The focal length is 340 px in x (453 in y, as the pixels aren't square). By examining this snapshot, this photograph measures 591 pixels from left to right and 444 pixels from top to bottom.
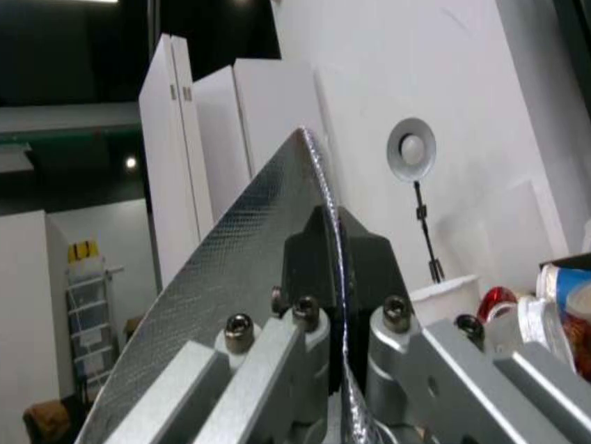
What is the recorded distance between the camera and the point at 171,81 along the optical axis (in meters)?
1.288

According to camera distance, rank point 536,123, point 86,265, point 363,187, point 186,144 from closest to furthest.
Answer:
1. point 536,123
2. point 186,144
3. point 363,187
4. point 86,265

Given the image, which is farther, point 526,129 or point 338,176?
point 338,176

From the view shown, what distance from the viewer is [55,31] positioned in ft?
12.380

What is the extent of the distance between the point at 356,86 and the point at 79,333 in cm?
363.8

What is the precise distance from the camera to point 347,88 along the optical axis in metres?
1.535

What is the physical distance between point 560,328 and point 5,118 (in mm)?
5140

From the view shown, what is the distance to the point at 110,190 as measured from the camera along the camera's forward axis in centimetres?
567.7

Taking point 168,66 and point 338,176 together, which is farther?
point 338,176

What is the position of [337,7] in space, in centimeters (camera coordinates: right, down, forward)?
(19.4, -72.8, 151.5)

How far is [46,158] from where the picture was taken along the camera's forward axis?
5479mm

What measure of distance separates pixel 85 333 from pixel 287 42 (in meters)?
3.265

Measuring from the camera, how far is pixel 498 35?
0.902m

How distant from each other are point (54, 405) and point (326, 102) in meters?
2.403

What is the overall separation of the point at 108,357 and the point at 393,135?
391.8 centimetres

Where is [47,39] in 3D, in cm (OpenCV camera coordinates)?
(-278.3, -154.1, 381.7)

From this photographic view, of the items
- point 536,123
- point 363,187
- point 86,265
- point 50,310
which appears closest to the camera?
point 536,123

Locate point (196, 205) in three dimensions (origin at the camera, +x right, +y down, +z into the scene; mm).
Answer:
(-362, -46, 1258)

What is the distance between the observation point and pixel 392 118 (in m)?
1.299

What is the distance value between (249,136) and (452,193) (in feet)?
2.830

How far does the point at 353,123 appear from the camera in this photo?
60.09 inches

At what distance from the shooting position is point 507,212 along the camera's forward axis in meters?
0.891
